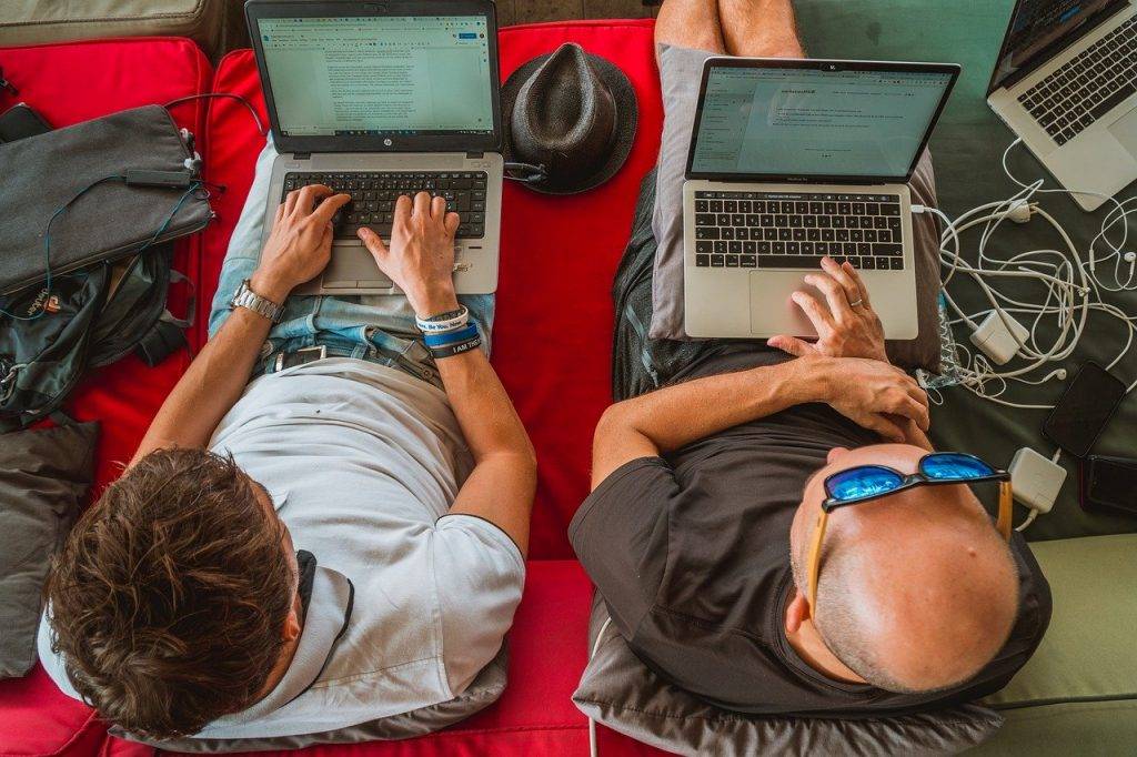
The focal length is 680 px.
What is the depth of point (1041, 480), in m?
1.375
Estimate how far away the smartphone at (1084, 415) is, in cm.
142.3
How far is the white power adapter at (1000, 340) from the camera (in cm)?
143.9
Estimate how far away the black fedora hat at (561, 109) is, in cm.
149.8
